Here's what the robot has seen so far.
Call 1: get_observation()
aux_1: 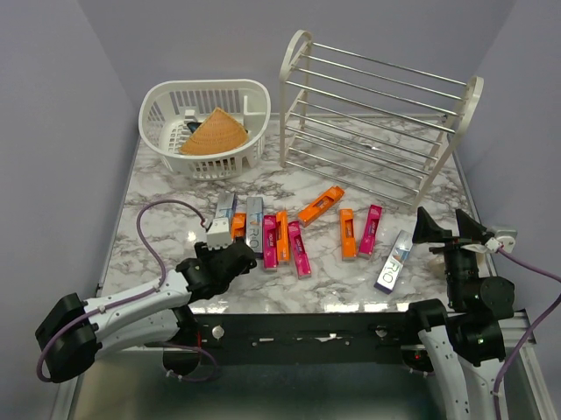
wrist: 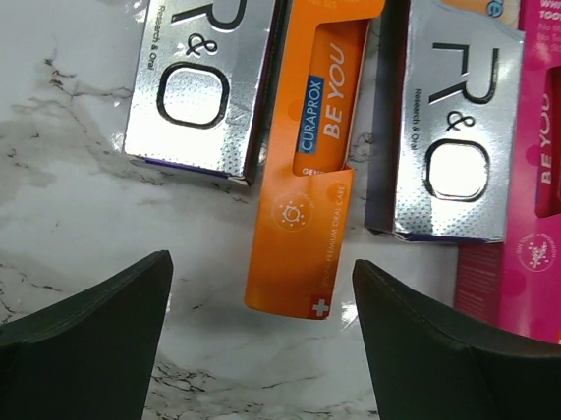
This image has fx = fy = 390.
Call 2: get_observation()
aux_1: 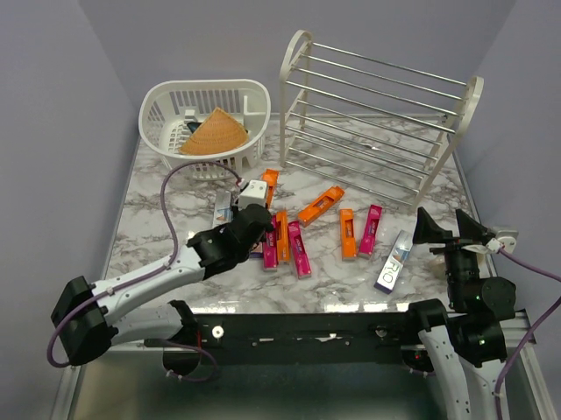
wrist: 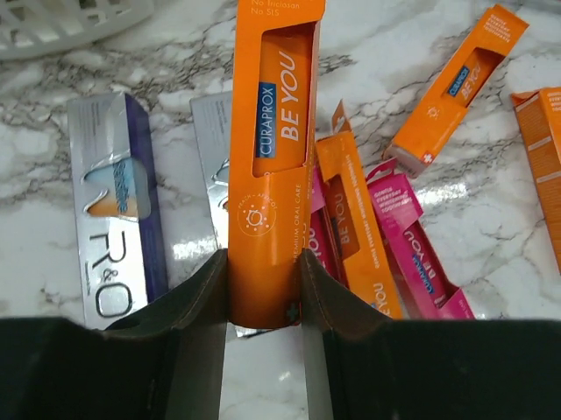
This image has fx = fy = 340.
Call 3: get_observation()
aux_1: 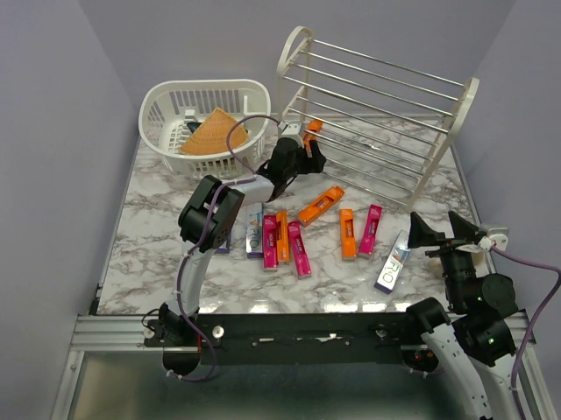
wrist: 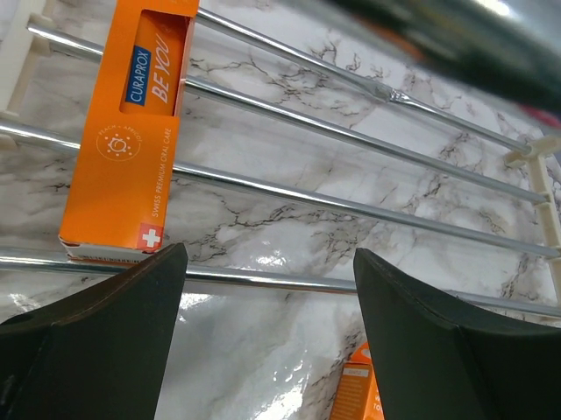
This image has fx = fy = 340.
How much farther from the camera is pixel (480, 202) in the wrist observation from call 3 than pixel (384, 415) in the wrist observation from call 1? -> 24.1 cm
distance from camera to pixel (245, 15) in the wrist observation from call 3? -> around 28.0 cm
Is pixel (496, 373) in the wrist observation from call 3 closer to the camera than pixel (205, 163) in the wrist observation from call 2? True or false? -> true
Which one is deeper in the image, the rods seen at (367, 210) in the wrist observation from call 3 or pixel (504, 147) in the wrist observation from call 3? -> pixel (504, 147) in the wrist observation from call 3
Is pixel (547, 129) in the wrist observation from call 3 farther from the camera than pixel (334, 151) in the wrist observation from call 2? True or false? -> true
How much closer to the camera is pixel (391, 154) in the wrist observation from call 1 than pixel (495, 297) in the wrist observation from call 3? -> 15.3 cm
